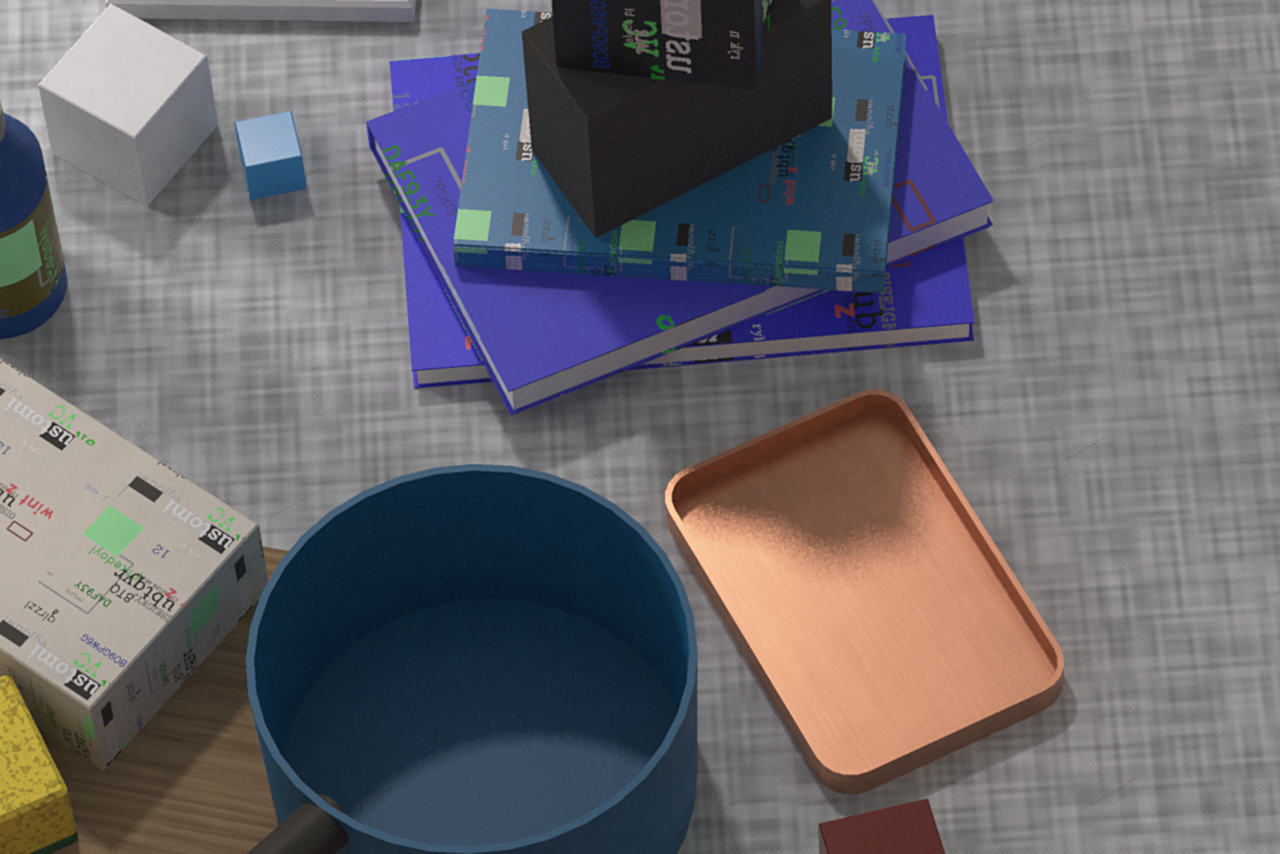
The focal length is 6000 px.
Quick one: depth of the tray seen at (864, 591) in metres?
That's 2.37 meters.
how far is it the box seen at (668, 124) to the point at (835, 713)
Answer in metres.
About 0.24 meters apart.
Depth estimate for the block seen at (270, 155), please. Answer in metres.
Maybe 2.47 meters.
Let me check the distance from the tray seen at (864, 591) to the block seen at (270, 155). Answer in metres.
I get 0.31 meters.
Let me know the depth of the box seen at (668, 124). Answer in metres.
Approximately 2.38 meters.
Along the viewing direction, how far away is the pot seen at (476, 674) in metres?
2.36 meters from the camera.
